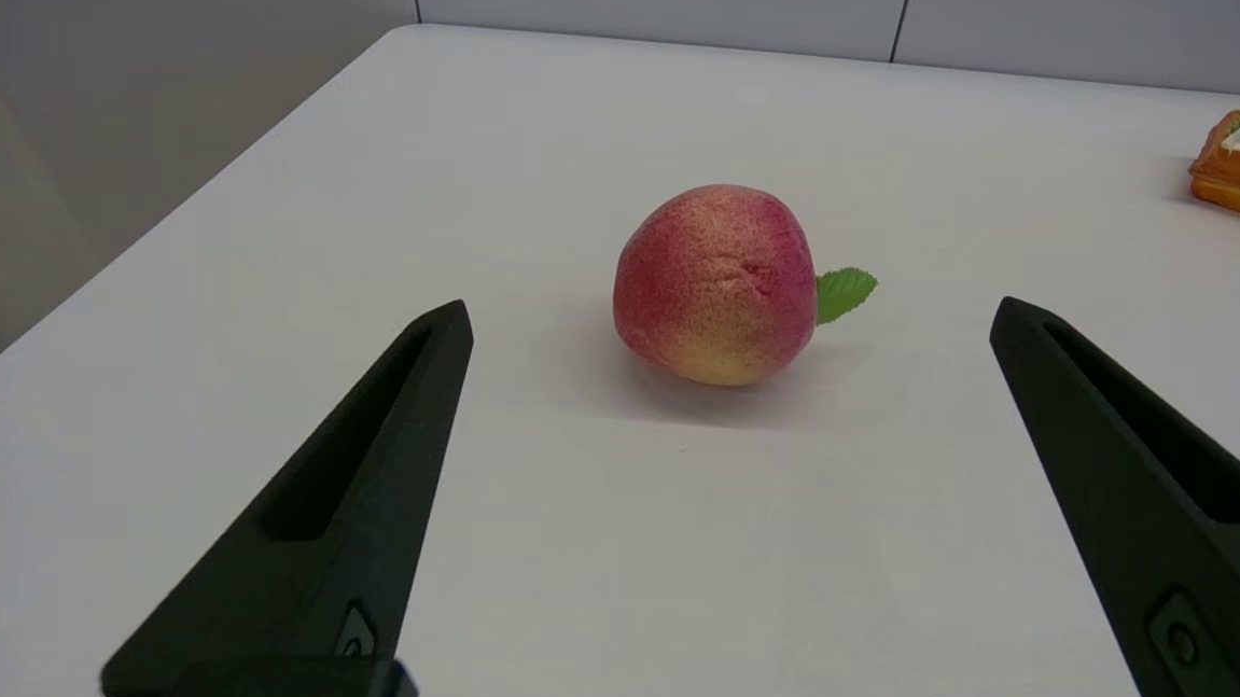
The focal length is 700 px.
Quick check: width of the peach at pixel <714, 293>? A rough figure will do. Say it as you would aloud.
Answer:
Seven centimetres.
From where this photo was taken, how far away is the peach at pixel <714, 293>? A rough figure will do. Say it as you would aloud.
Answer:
Twenty-four centimetres.
